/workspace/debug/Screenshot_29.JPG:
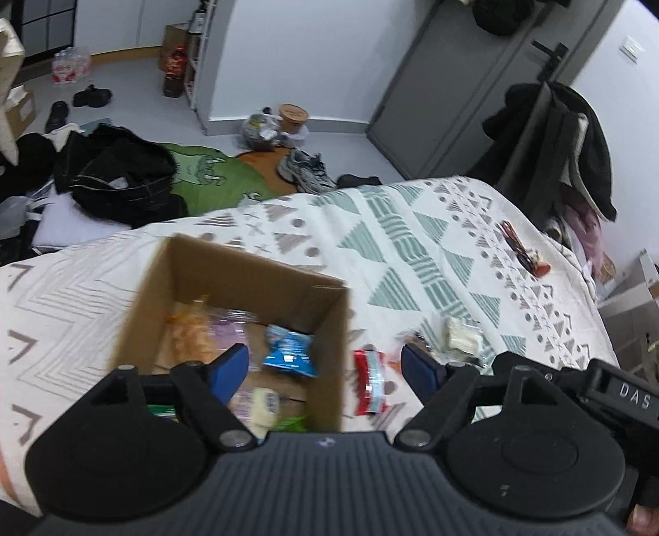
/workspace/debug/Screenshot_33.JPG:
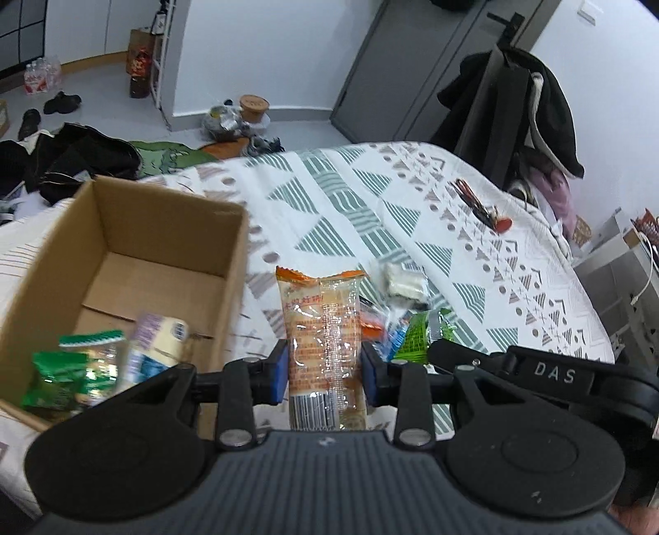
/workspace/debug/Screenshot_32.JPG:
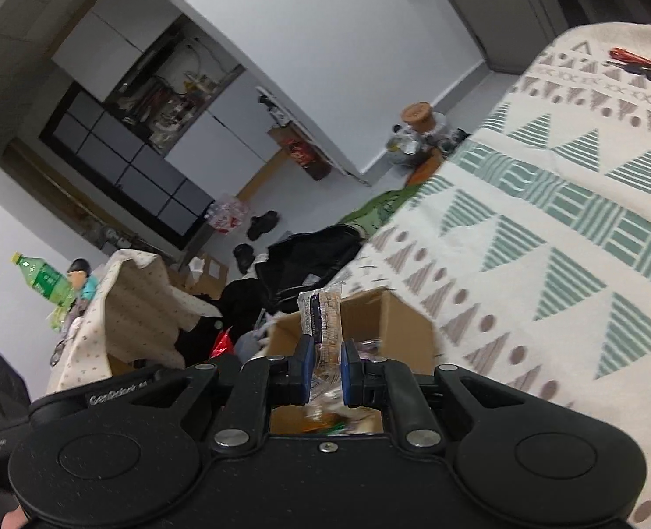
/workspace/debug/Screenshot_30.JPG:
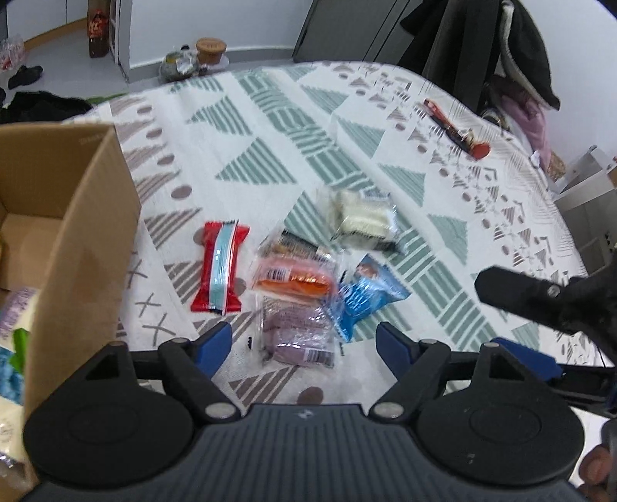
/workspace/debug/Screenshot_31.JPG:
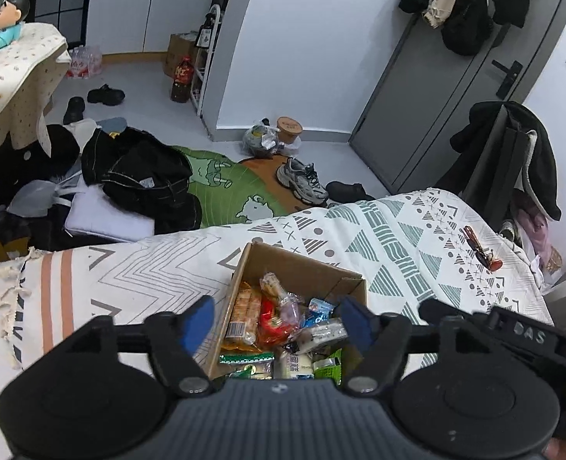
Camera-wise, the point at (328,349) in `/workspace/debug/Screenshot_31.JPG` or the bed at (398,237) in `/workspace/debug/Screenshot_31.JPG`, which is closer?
the point at (328,349) in `/workspace/debug/Screenshot_31.JPG`

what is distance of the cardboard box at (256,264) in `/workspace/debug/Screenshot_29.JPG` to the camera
roughly 0.225 m

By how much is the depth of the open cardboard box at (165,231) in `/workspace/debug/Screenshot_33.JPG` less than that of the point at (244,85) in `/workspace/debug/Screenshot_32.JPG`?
1.771 m

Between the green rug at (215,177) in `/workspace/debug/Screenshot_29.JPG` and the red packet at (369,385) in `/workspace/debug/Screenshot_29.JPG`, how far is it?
roughly 0.934 m

